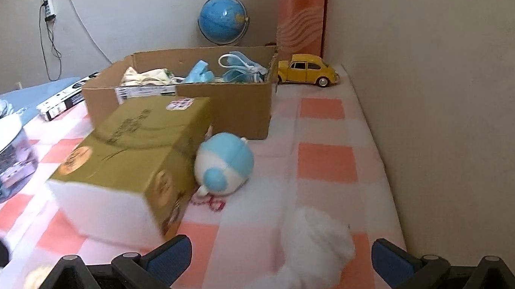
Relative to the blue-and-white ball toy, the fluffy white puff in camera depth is closer.
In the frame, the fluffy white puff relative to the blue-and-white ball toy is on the right.
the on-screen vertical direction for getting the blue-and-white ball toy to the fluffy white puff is down
